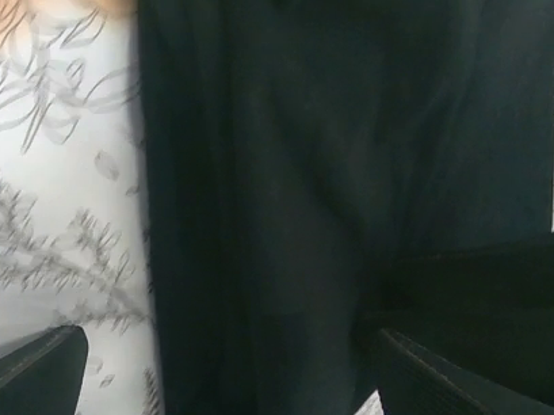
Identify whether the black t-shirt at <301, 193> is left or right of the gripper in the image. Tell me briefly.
Right, judging by the image.
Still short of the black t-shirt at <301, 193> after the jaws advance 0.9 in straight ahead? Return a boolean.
true
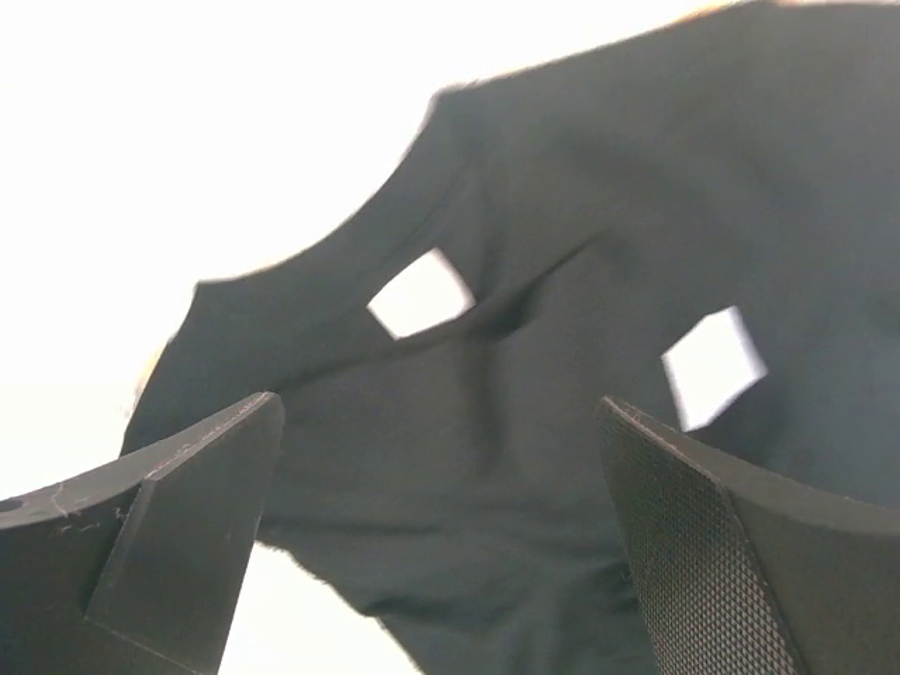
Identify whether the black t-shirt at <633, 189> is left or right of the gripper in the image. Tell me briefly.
Right, judging by the image.
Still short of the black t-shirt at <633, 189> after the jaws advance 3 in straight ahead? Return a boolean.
true
